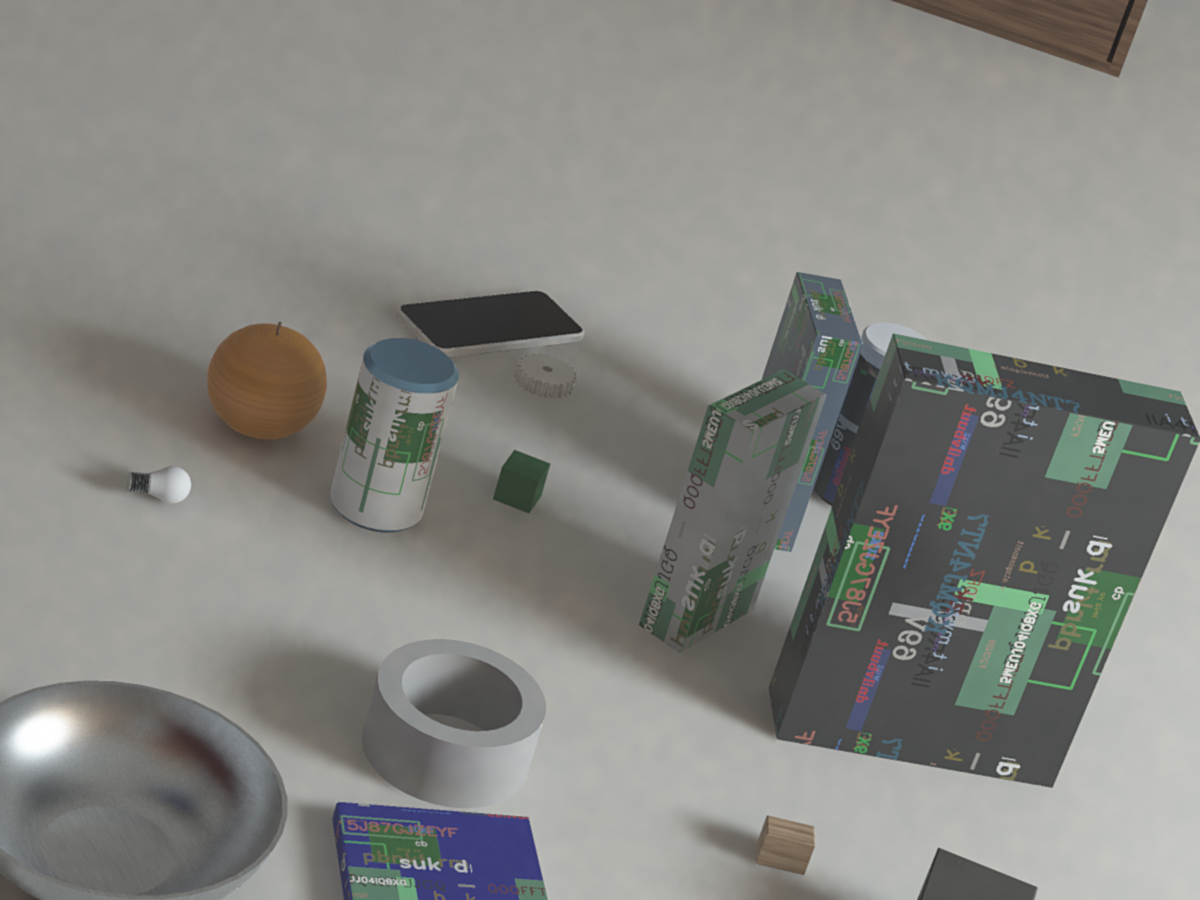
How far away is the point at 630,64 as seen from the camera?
273.7 centimetres

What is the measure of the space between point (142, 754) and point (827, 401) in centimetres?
58.4

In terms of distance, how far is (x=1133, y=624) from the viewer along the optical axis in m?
2.095

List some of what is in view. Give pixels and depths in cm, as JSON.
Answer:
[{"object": "box", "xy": [979, 561], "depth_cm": 179.0}]

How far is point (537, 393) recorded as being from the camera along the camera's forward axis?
2159 mm

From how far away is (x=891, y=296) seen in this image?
8.051 ft

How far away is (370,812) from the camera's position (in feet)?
5.487

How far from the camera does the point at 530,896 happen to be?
1645 mm

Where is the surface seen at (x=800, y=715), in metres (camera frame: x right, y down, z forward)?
(0.131, 0.173, 1.849)

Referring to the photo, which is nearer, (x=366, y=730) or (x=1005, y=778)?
(x=366, y=730)

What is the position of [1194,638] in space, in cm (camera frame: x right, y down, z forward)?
(44.1, 14.0, 210.0)

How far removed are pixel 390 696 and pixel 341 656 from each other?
112 millimetres

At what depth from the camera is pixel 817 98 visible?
2782 mm

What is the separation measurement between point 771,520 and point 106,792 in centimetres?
51.5

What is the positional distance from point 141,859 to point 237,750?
0.086 metres

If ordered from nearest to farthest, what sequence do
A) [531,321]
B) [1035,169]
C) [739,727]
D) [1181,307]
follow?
1. [739,727]
2. [531,321]
3. [1181,307]
4. [1035,169]

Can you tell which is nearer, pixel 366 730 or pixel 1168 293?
pixel 366 730

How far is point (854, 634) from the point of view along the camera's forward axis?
181.6 cm
